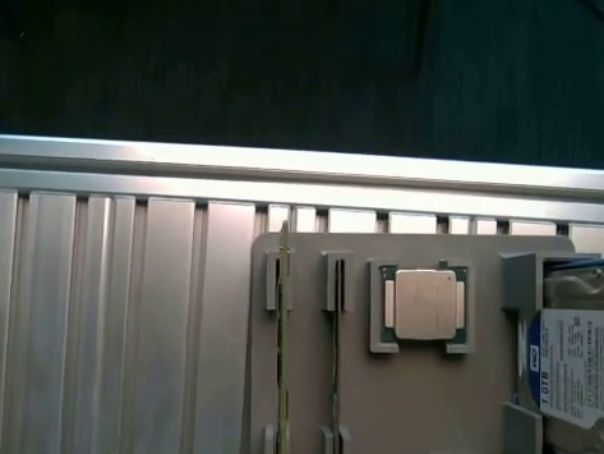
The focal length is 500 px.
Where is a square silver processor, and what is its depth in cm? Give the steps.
Location: (425, 303)
Edges: (426, 270), (426, 339)
Apparent size = 339 - 270 = 69 px
Actual size ~ 4.2 cm
Distance from the camera = focal length * actual size / apparent size = 500 * 4.2 / 69 = 30.4 cm
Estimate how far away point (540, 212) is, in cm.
33.2
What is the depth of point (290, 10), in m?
1.20
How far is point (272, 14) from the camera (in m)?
1.20
